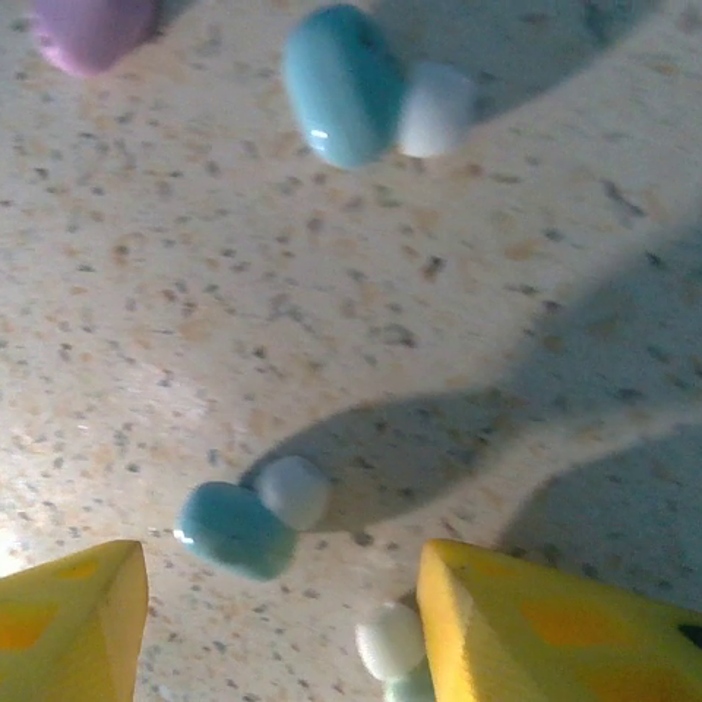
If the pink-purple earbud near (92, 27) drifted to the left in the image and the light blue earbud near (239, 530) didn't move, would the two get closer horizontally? no
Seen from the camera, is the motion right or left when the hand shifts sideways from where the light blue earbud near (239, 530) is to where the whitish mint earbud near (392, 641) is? right
